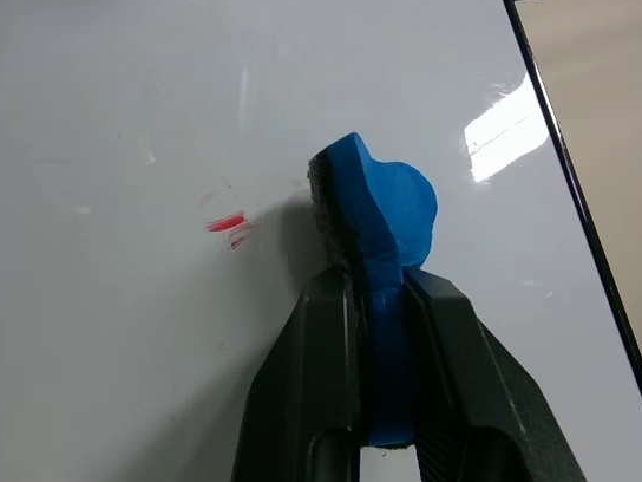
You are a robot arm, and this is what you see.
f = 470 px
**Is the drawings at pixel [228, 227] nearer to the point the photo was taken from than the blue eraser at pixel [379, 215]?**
no

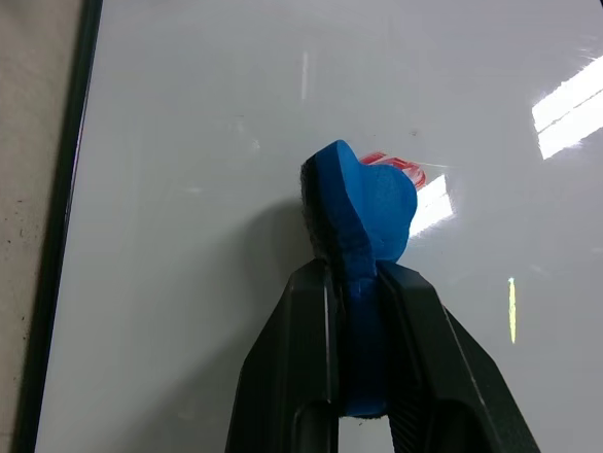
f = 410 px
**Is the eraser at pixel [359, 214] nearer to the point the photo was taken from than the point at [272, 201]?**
yes

